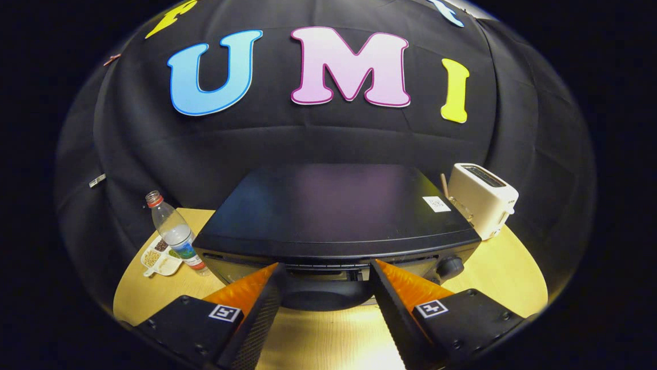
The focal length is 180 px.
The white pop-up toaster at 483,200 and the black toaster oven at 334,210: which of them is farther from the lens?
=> white pop-up toaster
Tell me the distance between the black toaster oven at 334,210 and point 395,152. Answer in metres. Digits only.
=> 0.422
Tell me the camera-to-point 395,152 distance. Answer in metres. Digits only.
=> 0.557
